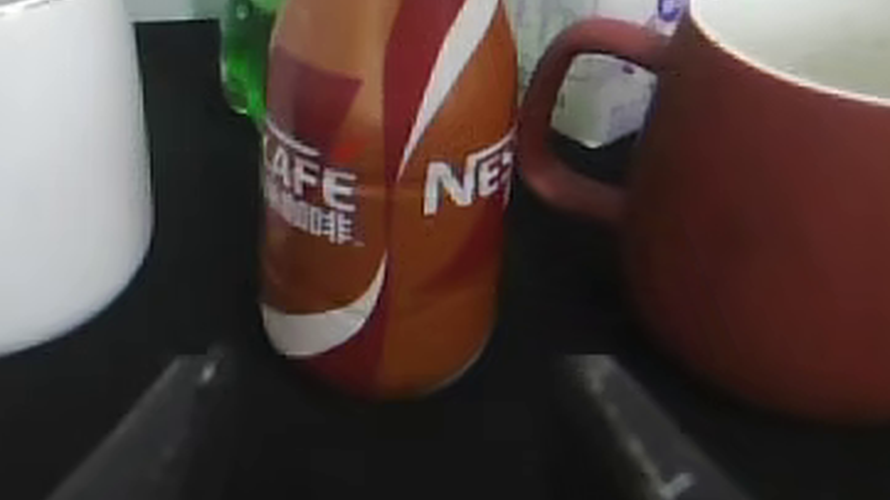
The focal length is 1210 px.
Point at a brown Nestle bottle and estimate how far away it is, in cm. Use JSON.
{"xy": [393, 38], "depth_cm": 23.7}
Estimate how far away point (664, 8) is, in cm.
37.7
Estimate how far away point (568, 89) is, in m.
0.382
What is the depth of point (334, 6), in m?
0.239
